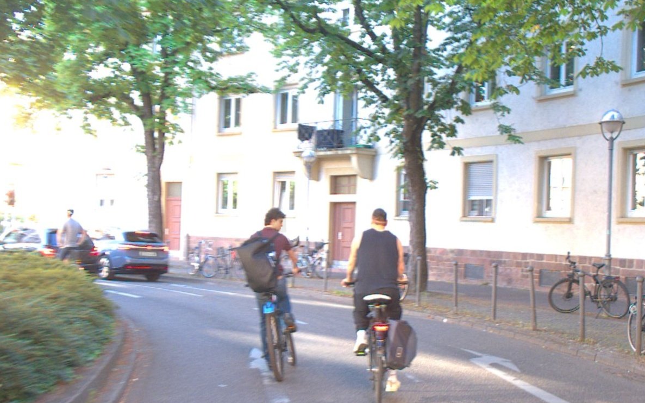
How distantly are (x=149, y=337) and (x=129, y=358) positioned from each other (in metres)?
2.98

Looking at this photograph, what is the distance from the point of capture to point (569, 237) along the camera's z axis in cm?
2201

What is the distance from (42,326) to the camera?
6.65m

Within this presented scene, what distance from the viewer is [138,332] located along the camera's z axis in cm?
1234

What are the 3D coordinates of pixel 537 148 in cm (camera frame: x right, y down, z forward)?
(564, -131, 2329)

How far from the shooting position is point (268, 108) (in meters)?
33.0

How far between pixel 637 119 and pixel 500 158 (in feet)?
16.2

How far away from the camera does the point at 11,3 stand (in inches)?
452

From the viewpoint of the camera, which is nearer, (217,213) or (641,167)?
(641,167)

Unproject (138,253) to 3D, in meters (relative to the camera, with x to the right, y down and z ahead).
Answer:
(-5.32, 1.45, 25.21)

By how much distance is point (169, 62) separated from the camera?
3091 cm

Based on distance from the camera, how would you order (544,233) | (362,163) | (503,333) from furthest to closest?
1. (362,163)
2. (544,233)
3. (503,333)

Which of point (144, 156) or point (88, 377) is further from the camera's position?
point (144, 156)

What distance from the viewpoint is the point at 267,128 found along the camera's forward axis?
1297 inches

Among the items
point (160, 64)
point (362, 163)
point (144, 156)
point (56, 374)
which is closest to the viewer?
point (56, 374)

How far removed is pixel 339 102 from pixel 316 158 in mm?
2017

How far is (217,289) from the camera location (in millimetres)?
22518

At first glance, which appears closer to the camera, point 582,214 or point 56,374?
point 56,374

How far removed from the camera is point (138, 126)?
37060 mm

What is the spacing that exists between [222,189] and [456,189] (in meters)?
11.8

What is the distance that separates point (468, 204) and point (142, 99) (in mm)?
12562

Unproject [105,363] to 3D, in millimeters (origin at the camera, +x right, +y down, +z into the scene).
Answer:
(-2088, 1483, 8311)

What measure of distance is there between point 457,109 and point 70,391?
1584 cm
